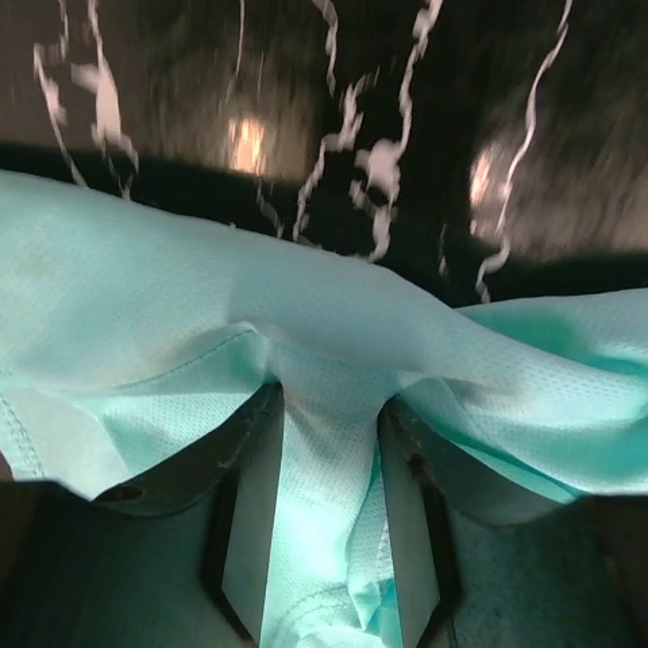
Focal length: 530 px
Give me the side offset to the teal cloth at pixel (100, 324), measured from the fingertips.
57 mm left
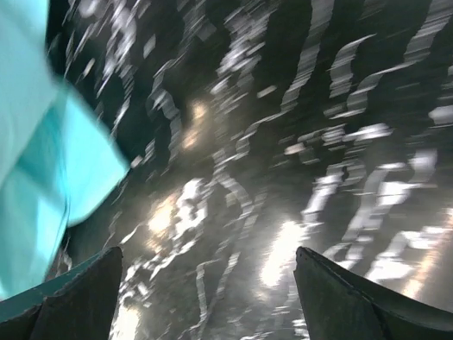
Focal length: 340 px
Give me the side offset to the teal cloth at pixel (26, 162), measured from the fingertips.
156 mm left
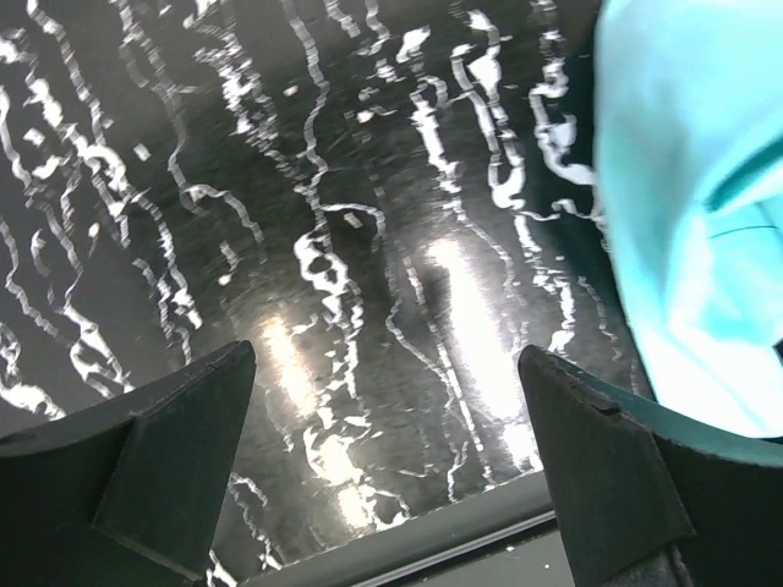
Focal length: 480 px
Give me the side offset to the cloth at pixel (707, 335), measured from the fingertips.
198 mm right
